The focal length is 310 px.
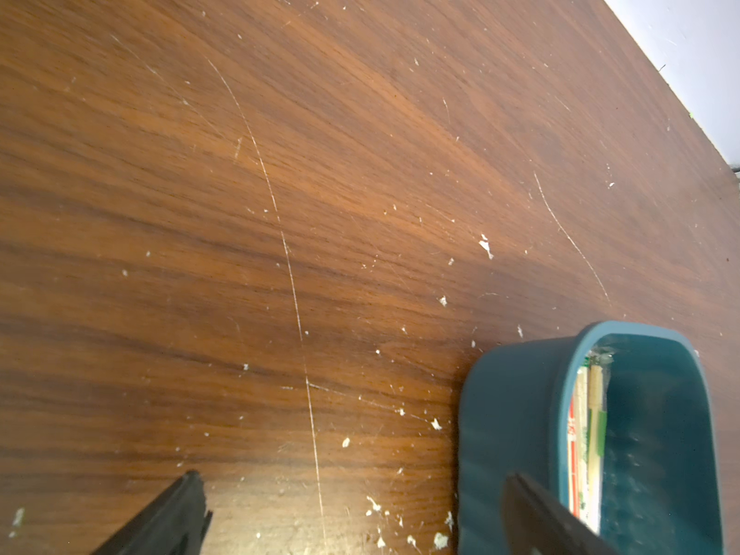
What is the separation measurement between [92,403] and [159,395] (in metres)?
0.020

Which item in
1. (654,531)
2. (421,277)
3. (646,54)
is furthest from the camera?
(646,54)

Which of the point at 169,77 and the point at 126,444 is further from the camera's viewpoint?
the point at 169,77

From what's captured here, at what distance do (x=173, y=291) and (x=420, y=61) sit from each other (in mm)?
195

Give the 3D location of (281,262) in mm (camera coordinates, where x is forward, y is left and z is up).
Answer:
(141, 41, 6)

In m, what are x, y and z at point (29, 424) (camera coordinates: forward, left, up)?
(0.089, 0.108, -0.043)

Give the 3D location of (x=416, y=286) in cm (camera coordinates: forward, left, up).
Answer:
(18.0, -2.6, -0.6)

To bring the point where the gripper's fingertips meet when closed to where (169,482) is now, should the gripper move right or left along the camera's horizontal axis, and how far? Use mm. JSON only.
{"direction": "left", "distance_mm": 68}

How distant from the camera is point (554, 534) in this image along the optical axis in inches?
2.68

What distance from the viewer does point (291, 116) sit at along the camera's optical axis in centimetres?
15.5

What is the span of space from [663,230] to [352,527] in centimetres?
45.2

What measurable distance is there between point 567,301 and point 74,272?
0.302m

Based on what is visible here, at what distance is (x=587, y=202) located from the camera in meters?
0.297

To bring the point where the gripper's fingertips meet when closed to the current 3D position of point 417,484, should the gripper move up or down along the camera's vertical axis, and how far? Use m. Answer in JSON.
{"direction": "down", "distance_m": 0.046}

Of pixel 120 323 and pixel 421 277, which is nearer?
pixel 120 323

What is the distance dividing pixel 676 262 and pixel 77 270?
21.43 inches

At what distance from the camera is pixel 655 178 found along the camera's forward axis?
15.42 inches

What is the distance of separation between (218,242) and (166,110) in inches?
2.11

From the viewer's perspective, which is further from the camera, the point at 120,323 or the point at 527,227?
the point at 527,227

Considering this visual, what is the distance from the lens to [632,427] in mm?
228

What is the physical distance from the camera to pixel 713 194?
504 mm

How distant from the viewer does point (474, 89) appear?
9.23 inches

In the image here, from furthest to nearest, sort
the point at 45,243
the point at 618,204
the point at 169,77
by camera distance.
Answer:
the point at 618,204 → the point at 169,77 → the point at 45,243

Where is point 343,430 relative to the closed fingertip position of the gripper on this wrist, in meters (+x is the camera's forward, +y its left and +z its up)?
(0.052, 0.007, -0.012)

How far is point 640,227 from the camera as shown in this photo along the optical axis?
0.352m

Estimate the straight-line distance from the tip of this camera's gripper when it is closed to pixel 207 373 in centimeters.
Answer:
6.8

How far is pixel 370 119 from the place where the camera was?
18.1 centimetres
